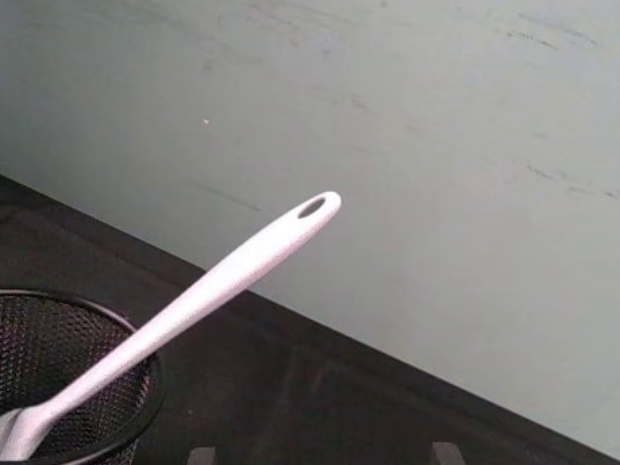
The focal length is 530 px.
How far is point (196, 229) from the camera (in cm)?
80.2
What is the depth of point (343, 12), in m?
0.633
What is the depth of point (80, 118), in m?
0.793
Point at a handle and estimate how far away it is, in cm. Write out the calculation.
Location: (265, 249)
Opposite edges: (43, 417), (338, 195)
Apparent size = √((338 - 43)² + (417 - 195)²) = 369 px
Real size ≈ 13.2 cm
Depth = focal length × real size / apparent size = 530 × 13.2 / 369 = 19.0 cm
